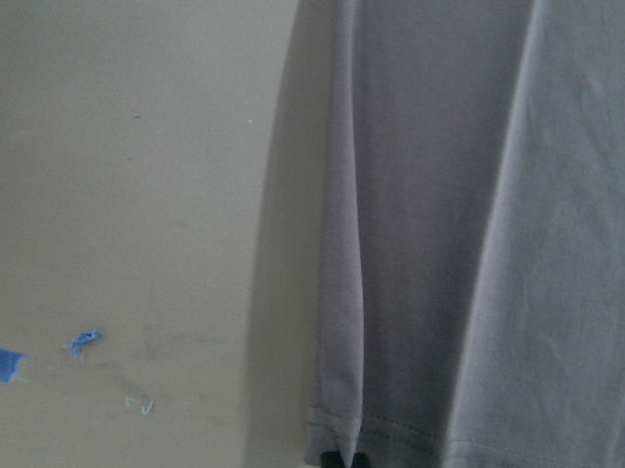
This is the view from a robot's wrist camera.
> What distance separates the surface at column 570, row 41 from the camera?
225 mm
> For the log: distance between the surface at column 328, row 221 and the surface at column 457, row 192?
64 mm
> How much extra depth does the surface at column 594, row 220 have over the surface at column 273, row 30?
31 mm
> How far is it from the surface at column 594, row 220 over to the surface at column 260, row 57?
175 mm
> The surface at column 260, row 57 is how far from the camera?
187 mm
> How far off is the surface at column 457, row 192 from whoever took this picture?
204 mm
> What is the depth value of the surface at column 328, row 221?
182 mm
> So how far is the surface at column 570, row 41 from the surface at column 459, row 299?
142 mm
